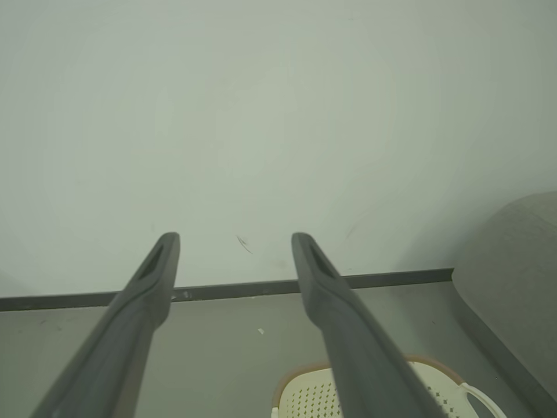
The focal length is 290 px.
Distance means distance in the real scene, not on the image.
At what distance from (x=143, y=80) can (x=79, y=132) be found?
0.513 feet

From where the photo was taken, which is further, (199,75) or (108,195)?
(108,195)

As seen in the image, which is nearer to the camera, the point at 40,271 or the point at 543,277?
the point at 543,277

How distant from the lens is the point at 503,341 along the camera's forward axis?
1.753 ft

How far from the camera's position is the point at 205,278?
2.274 ft

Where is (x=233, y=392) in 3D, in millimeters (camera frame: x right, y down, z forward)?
(-84, 346, 531)

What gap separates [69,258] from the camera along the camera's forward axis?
23.60 inches

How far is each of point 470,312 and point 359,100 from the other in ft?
1.67

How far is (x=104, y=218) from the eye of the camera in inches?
22.18

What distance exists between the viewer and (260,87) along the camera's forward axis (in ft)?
1.59

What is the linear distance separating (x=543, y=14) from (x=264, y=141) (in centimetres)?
51.7

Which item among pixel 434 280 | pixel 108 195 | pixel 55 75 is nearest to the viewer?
pixel 55 75

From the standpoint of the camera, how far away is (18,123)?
0.44m

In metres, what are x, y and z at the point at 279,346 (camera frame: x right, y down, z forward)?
(0.001, 0.298, 0.621)

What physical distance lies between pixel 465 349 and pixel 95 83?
89.2 cm

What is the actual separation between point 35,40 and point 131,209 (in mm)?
332

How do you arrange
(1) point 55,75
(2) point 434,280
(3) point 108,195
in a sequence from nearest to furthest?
(1) point 55,75, (3) point 108,195, (2) point 434,280

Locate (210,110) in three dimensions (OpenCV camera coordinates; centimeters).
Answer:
(-11.9, -17.4, 49.1)

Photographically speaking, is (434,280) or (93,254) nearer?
(93,254)

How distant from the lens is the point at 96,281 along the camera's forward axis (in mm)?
646

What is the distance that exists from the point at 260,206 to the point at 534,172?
2.003ft

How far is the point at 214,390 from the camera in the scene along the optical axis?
53.1cm

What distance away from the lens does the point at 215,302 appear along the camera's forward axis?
0.71m
